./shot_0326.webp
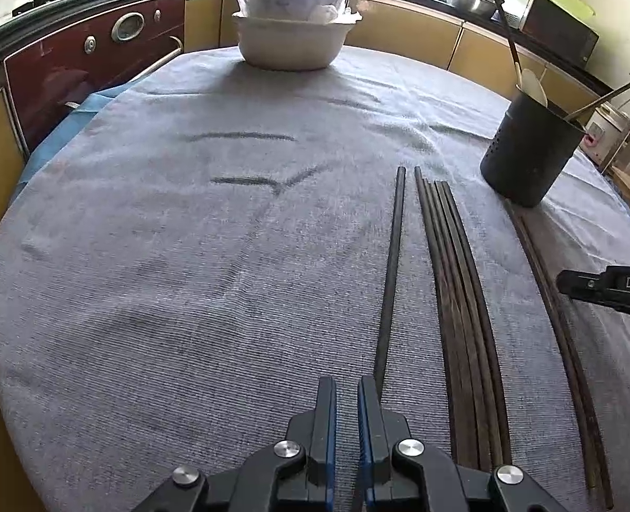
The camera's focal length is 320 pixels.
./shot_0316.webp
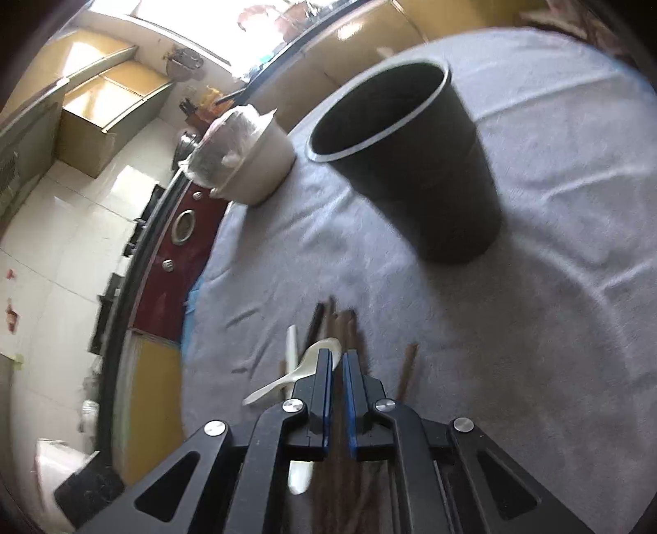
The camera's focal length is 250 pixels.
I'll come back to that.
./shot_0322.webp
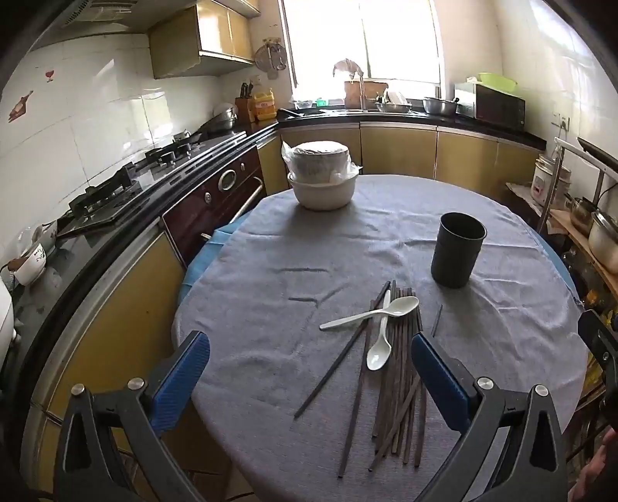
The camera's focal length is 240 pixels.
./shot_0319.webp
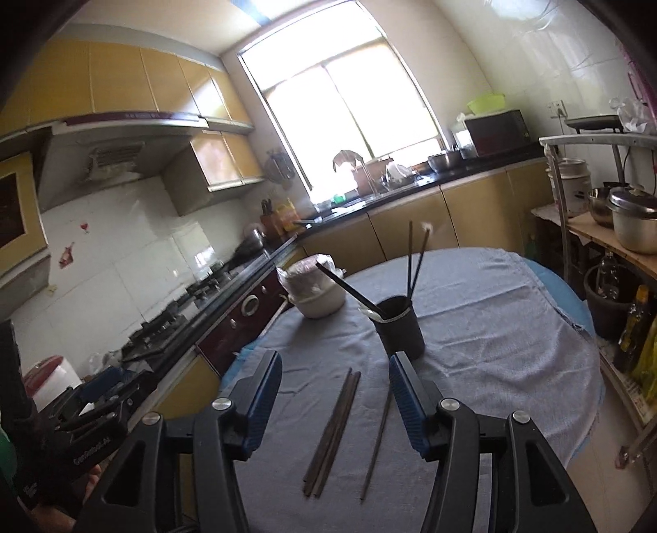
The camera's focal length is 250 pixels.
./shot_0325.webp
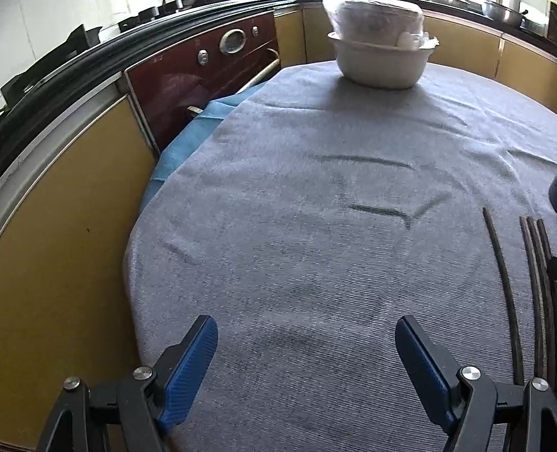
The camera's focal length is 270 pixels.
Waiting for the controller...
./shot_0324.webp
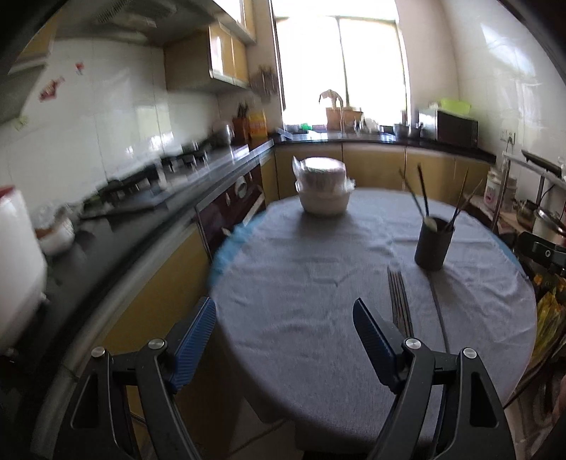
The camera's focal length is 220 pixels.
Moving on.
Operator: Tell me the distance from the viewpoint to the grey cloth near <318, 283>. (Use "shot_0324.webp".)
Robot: 42.0 centimeters
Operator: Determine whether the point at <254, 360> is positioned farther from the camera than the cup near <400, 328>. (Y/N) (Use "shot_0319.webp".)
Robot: Y
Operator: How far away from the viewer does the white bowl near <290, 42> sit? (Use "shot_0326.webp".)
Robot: 36.8 centimeters
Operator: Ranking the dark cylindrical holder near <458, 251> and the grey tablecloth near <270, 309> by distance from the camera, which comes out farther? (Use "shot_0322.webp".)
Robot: the grey tablecloth
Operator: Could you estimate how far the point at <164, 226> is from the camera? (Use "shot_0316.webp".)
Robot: 51.5 centimeters
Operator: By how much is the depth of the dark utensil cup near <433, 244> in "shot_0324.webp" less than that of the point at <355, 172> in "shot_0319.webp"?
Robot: 134.7 centimeters
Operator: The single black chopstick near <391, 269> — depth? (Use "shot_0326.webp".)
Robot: 18.8 centimeters
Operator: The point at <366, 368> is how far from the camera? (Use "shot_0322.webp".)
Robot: 26.9 centimeters
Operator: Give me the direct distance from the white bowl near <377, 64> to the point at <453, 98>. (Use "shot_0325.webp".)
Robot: 15.0 centimeters
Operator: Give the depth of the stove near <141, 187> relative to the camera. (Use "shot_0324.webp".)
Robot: 55.5 centimeters
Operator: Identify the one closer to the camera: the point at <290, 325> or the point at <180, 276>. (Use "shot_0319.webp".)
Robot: the point at <290, 325>
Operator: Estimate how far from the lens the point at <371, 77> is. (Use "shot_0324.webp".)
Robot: 136.2 centimeters
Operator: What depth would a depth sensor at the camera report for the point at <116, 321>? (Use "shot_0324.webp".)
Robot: 23.3 centimeters
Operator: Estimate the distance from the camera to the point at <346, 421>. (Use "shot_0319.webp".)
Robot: 36.6 centimeters
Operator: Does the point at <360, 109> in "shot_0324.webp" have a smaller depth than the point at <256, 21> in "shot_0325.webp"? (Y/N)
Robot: N
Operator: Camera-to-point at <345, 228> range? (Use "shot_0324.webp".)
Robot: 58.8 centimeters
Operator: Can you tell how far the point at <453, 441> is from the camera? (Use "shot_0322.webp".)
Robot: 17.1 centimeters
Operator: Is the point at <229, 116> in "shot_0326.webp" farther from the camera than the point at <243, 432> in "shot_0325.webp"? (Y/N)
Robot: Y
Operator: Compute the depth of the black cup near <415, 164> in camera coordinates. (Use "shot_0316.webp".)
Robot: 8.4 centimeters
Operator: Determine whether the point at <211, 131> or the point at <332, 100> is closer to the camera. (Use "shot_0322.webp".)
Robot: the point at <211, 131>
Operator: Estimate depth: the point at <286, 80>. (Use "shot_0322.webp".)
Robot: 134.3 centimeters
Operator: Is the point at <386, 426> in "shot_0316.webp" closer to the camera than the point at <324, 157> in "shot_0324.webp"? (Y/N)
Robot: Y
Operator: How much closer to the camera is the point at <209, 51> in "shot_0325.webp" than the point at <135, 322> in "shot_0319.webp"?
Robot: 51.6 centimeters
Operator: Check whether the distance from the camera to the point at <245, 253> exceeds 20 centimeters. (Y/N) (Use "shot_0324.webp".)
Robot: Y
